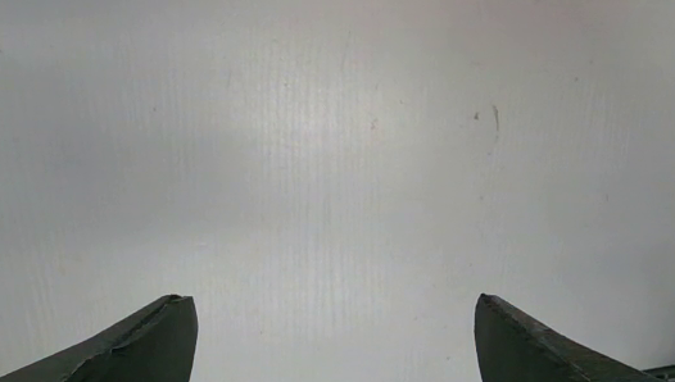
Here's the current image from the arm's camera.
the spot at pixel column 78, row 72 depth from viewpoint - 33.8 cm
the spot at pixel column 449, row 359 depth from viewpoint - 43.4 cm
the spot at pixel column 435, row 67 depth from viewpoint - 38.8 cm
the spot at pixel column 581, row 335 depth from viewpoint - 46.2 cm
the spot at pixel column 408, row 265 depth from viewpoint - 40.9 cm
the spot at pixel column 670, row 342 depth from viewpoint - 48.8 cm
